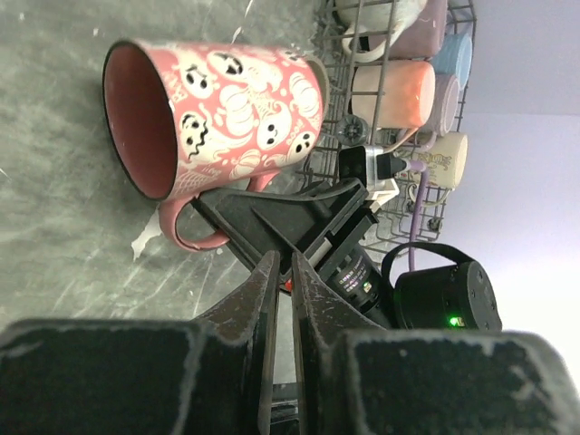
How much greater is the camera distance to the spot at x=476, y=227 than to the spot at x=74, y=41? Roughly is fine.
approx. 56 cm
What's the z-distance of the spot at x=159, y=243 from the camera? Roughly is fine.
approx. 28 cm
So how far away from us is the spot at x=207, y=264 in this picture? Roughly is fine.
approx. 33 cm
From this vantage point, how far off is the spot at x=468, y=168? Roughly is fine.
approx. 82 cm
